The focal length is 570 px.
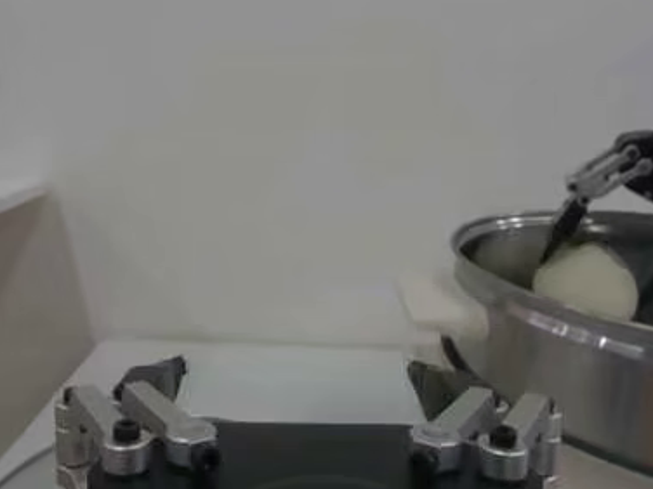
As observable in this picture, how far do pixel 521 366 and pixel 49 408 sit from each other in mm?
472

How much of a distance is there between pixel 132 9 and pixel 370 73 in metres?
0.29

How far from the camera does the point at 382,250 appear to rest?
71.6cm

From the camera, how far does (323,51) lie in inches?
26.13

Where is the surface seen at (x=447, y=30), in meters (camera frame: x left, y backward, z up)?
(-0.135, -0.661, 0.243)

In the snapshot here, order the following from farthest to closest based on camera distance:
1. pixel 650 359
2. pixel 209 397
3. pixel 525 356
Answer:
1. pixel 209 397
2. pixel 525 356
3. pixel 650 359

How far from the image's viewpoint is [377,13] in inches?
25.80

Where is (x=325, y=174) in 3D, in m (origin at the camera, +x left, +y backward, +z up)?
(0.003, -0.694, 0.085)

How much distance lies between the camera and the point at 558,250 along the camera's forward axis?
1.656ft

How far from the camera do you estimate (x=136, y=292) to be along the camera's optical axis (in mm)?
726

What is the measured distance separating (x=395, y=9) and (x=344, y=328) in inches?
15.24

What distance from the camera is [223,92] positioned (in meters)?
0.67

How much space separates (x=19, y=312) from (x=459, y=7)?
26.32 inches

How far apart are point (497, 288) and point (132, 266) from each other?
1.678 ft

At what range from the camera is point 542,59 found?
2.195ft

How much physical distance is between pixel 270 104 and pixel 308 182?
0.340 feet

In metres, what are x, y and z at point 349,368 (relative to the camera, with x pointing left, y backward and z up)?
(-0.026, -0.688, -0.147)

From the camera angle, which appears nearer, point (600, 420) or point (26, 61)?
point (600, 420)

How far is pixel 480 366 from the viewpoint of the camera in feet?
1.19

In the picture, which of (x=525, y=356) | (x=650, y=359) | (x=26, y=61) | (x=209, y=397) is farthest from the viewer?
(x=26, y=61)

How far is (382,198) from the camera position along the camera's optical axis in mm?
702

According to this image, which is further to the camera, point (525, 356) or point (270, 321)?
point (270, 321)

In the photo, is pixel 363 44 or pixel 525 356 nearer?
pixel 525 356
